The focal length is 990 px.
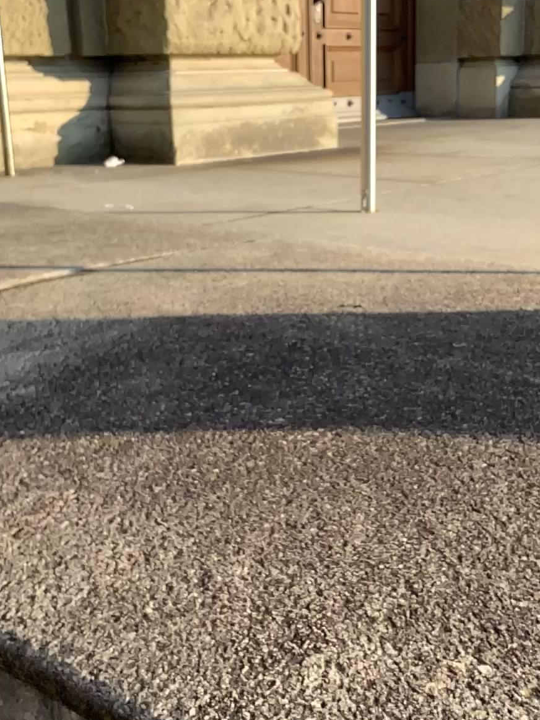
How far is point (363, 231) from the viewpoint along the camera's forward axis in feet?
8.06

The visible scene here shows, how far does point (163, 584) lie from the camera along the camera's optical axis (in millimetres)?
784

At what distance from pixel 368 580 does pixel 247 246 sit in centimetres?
155

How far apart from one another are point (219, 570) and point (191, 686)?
15cm

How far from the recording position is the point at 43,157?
177 inches

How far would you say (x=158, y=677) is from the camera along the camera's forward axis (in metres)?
0.67

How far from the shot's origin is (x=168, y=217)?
2.70 m

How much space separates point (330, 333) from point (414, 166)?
2.41m

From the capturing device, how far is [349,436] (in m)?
1.04

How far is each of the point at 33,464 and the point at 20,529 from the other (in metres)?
0.15

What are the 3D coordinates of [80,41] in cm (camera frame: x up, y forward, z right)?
(150, 470, -89)

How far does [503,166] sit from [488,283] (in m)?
1.97

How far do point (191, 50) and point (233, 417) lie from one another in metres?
3.92

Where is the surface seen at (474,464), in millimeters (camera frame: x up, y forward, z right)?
(-101, 958, 199)

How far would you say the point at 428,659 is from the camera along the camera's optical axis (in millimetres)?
670

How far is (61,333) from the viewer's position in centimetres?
149

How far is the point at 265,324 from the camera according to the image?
4.91 ft

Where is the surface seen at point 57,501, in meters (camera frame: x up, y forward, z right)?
(-0.13, 0.94, -0.20)
